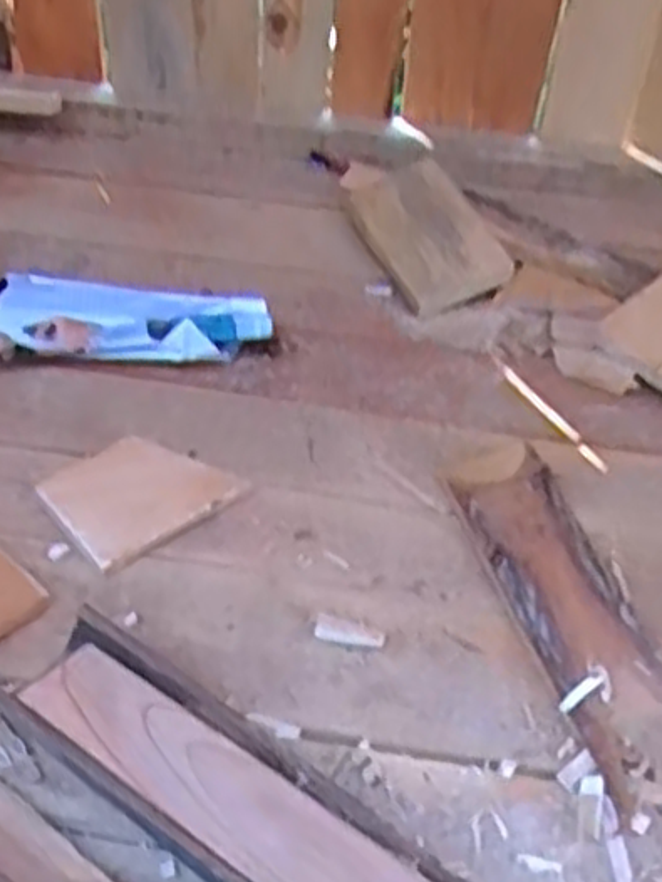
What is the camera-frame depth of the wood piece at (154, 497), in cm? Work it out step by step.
Edges: (83, 553), (226, 471)
Actual size across the line of sight ~ 12.4 cm
Size in the image = sqrt((226 - 83)**2 + (553 - 471)**2) = 165 px
Focal length ~ 1040 px
Depth = focal length * actual size / size in the image = 1040 * 12.4 / 165 = 78.2 cm
